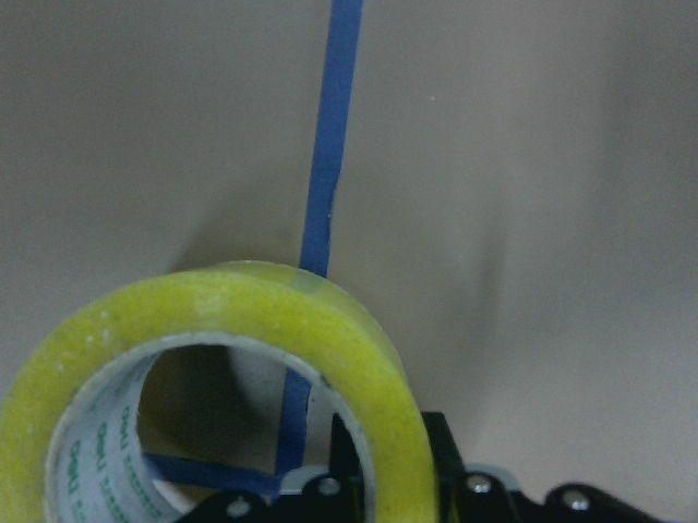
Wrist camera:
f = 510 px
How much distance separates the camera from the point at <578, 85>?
16.6 cm, roughly.
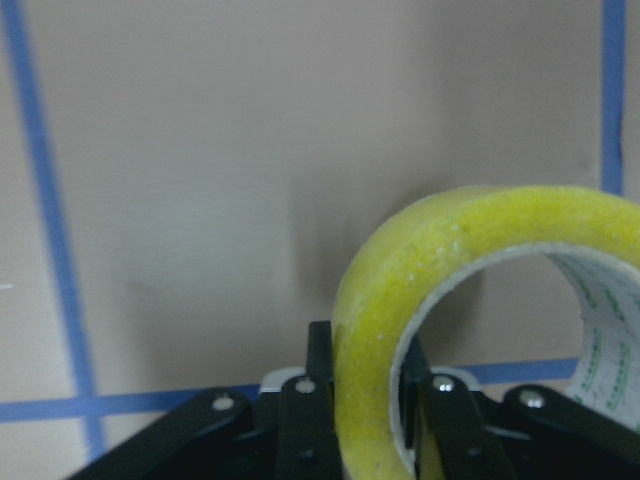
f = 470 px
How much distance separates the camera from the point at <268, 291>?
18.7 cm, roughly.
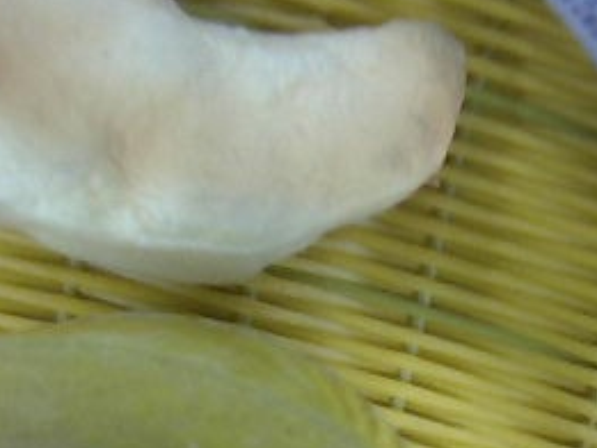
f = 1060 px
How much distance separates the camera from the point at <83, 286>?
21.2 cm, roughly.
